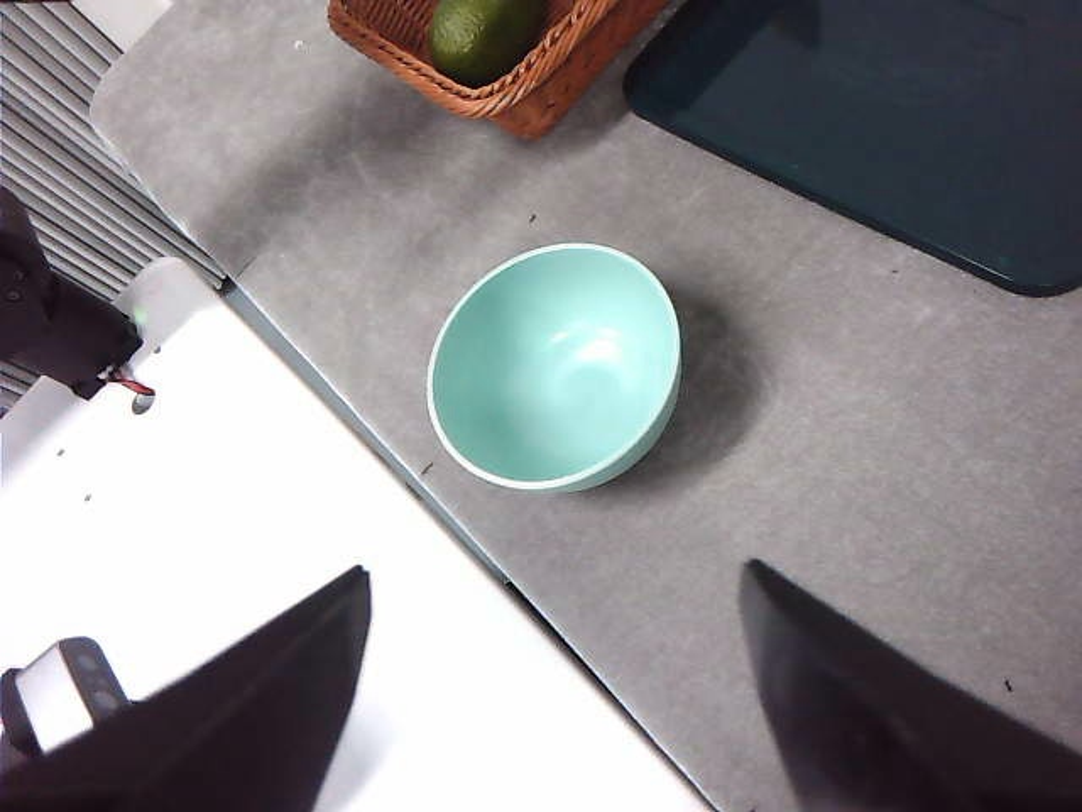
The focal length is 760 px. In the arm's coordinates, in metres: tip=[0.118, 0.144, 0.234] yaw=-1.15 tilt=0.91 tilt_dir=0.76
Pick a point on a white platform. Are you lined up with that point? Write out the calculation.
White platform: pixel (220, 557)
Where the gripper would land, going straight down: (768, 710)
Offset right in the picture ≈ -0.291 m
Offset up in the picture ≈ 0.087 m
Picture right, in the arm's axes = (cos(yaw), sin(yaw)) = (cos(-1.15), sin(-1.15)) = (0.408, -0.913)
Picture up, in the arm's axes = (-sin(yaw), cos(yaw)) = (0.913, 0.408)
Move = offset right × picture right + offset up × picture up = -0.291 × (0.408, -0.913) + 0.087 × (0.913, 0.408) = (-0.039, 0.301) m
New position = tip + move = (0.118, 0.144) + (-0.039, 0.301) = (0.079, 0.445) m
Distance to move = √((-0.039)² + 0.301²) = 0.304 m
Lined up (within 0.02 m)? 0.304 ≥ 0.02, so no
